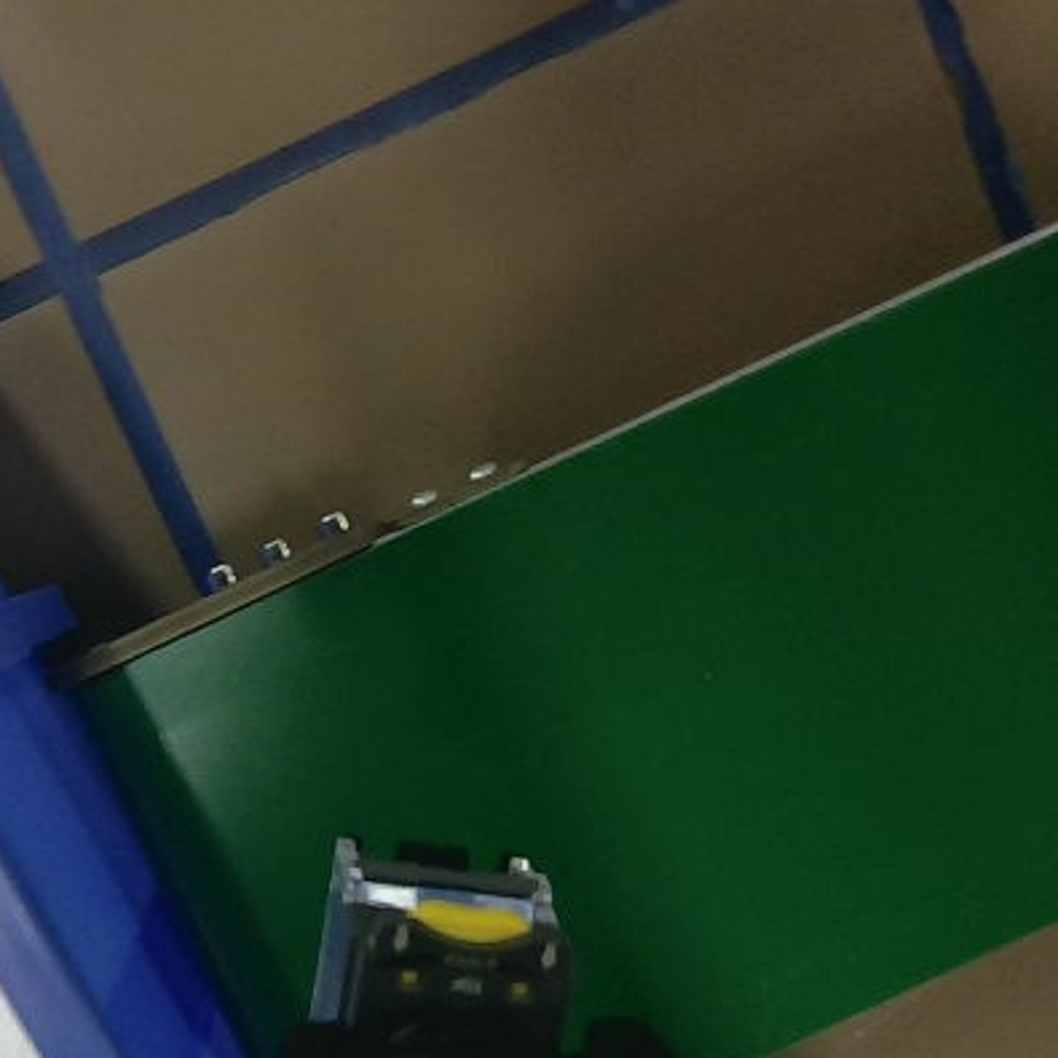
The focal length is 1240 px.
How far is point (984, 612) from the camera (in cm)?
28.2
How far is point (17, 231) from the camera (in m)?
0.34
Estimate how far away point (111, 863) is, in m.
0.27
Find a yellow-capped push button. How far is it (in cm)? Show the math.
Position in the image: (462, 922)
Endpoints: (413, 916), (529, 932)
Span in the image = sqrt((529 - 413)**2 + (932 - 916)**2) = 117 px
True span ~ 1.5 cm
Depth = focal length * true span / span in the image = 1240 * 1.5 / 117 = 15.9 cm
